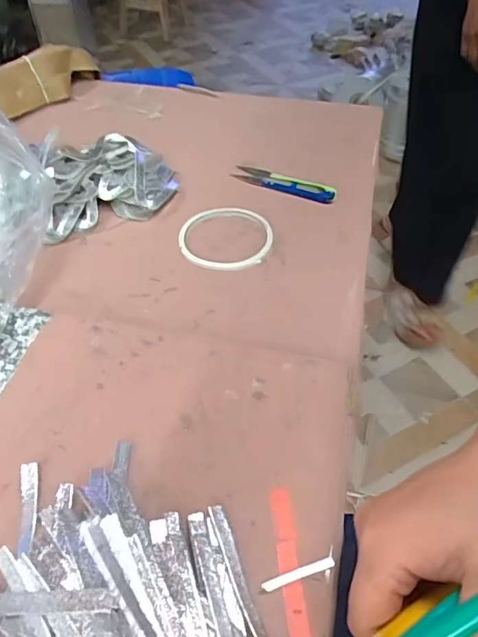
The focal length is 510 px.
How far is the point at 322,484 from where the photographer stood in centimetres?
30.4

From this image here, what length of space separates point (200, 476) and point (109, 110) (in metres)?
0.536

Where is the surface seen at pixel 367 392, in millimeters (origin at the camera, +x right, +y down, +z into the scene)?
(312, 182, 1242)

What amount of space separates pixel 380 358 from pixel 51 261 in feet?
3.262

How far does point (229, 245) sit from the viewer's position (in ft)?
1.618

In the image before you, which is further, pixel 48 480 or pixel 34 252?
pixel 34 252

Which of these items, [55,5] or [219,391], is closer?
[219,391]

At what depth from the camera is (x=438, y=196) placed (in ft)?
4.718

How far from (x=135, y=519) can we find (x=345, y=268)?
0.983ft

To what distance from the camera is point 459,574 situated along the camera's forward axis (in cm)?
21.7

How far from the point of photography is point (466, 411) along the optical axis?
116.5 centimetres

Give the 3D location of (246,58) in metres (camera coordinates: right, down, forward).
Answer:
(0.038, -1.259, 2.462)

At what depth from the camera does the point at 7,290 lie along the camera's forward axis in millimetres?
415

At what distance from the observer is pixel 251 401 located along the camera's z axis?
34.4 centimetres

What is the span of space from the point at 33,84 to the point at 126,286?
1.219 feet

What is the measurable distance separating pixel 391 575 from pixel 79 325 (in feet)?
0.889

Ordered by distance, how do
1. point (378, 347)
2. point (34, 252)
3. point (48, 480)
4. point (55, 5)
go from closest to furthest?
point (48, 480)
point (34, 252)
point (378, 347)
point (55, 5)

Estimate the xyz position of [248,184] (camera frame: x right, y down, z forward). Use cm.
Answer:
(1.1, -14.7, 56.3)

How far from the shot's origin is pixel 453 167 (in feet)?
4.411

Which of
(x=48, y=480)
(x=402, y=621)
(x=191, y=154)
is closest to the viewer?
(x=402, y=621)

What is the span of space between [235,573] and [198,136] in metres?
0.514

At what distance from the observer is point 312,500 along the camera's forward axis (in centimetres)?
29.8
